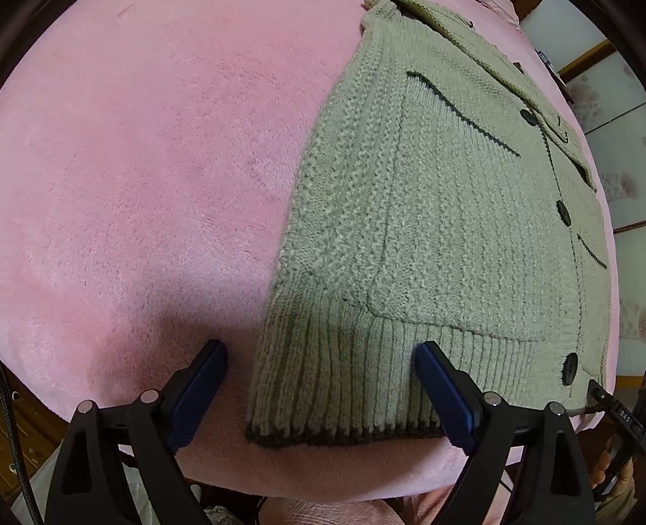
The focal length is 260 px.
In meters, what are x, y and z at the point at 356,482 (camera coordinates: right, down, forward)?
(0.017, 0.107, 0.092)

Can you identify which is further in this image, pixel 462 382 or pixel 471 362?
pixel 471 362

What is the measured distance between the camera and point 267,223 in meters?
0.107

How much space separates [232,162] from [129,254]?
6.2 centimetres

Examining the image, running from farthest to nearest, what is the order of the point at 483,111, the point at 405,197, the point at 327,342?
the point at 483,111, the point at 405,197, the point at 327,342

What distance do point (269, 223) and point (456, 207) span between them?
98mm

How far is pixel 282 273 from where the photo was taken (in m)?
0.100

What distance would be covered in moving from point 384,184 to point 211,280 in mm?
87

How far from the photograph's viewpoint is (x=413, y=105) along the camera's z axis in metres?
0.132

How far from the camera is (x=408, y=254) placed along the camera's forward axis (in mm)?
111

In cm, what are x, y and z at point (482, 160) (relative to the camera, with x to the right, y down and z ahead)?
(10.9, -7.1, 14.3)

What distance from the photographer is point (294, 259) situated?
100 mm

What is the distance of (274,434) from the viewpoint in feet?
0.271

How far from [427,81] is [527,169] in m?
0.109

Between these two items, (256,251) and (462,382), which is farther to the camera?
(256,251)

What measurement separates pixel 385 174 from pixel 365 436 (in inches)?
4.70

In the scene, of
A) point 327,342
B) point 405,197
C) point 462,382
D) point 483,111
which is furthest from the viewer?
point 483,111

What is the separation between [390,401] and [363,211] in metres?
0.083

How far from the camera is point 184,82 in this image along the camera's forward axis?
0.344ft

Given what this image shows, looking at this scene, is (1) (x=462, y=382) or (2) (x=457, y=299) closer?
(1) (x=462, y=382)

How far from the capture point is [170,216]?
98mm

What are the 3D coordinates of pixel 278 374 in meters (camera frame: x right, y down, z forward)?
(-0.016, 0.041, 0.089)

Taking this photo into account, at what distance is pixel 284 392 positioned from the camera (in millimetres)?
87
